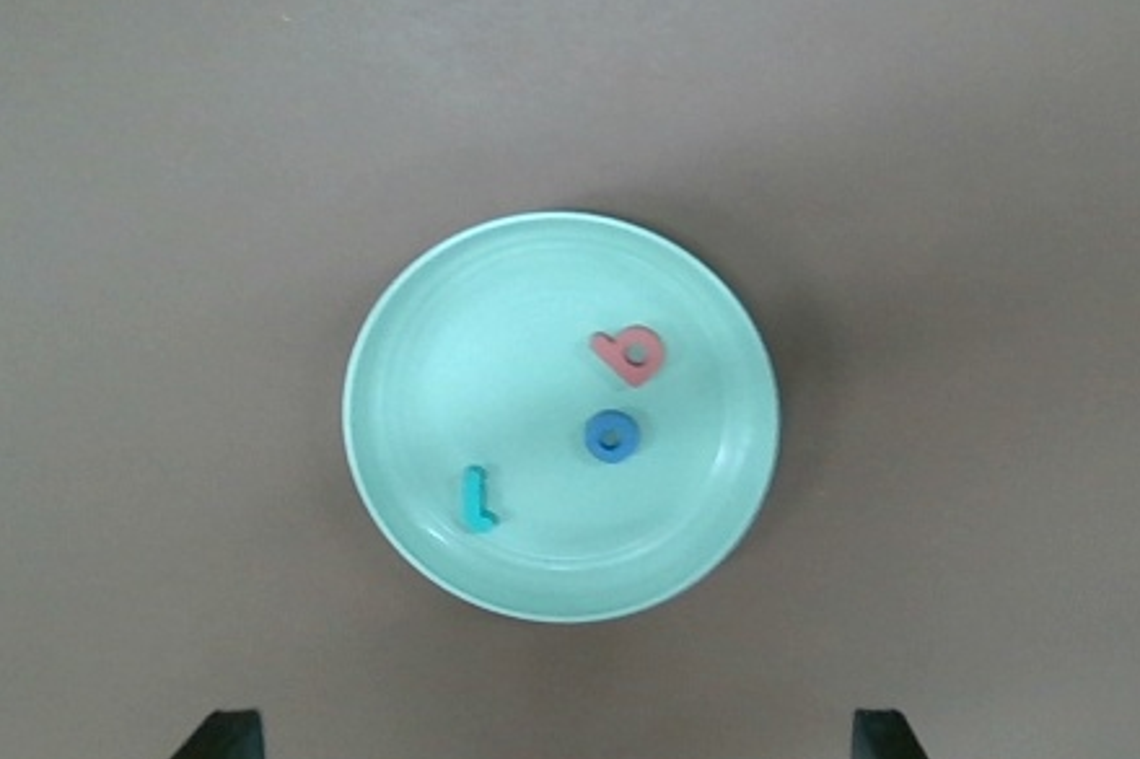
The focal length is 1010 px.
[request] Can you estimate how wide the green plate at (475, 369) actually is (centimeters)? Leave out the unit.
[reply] 19.8
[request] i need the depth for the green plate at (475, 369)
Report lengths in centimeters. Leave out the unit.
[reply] 47.3
